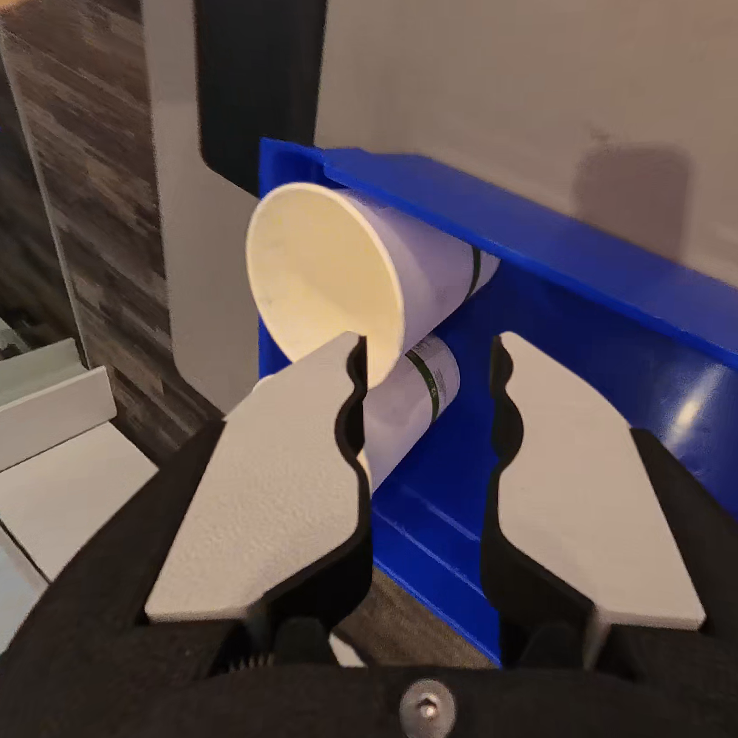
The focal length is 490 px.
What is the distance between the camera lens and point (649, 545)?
6.6cm

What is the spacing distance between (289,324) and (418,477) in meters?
0.15

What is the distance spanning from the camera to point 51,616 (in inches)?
2.63

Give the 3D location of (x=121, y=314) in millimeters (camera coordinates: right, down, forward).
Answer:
(-1187, -272, 2633)

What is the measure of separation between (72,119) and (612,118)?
7.884ft

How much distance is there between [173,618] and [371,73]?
0.950ft

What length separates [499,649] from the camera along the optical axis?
25.8 cm

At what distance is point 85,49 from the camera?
180.8 cm

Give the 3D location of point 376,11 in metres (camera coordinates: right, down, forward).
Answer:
(0.008, -0.188, 0.259)

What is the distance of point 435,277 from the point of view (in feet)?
0.67

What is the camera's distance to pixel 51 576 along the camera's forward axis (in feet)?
8.60

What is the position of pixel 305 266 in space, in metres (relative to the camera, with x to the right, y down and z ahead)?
(-0.024, -0.044, 0.213)

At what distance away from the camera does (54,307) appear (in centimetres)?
327.0

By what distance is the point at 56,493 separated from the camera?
2.94 m

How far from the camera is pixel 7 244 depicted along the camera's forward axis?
10.888 feet
